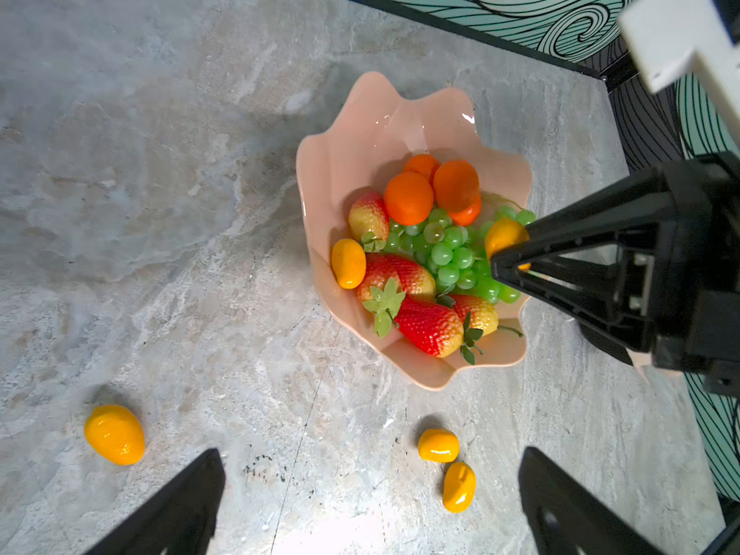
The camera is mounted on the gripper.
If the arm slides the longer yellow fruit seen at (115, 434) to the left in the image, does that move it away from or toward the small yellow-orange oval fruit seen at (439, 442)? Away from.
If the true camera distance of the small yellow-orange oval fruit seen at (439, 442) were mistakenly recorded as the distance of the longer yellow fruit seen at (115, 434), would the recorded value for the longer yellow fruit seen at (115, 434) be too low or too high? Too high.
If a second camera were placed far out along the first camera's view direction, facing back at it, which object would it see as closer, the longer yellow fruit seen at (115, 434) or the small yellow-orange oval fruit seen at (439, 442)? The small yellow-orange oval fruit.
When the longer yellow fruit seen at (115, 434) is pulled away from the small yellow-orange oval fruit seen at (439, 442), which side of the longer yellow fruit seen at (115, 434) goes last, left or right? Right.
